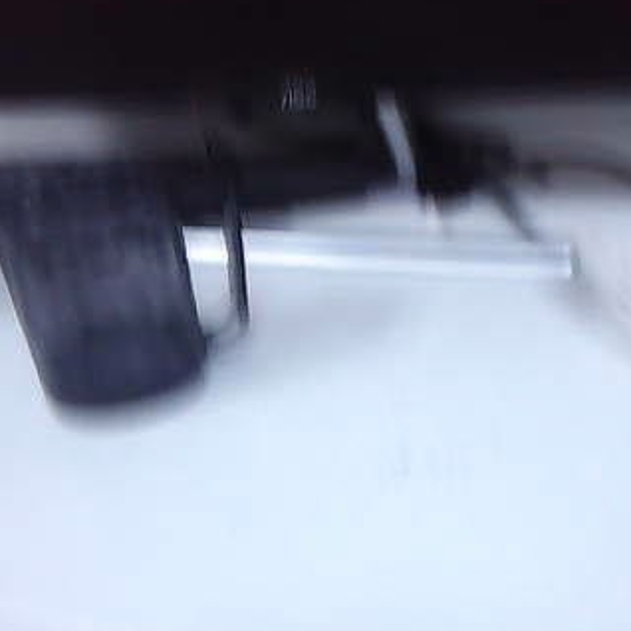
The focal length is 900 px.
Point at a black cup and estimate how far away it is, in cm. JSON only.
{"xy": [94, 264], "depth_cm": 36.5}
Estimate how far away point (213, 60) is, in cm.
54.7
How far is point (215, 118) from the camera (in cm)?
65.0
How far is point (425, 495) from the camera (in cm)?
32.9
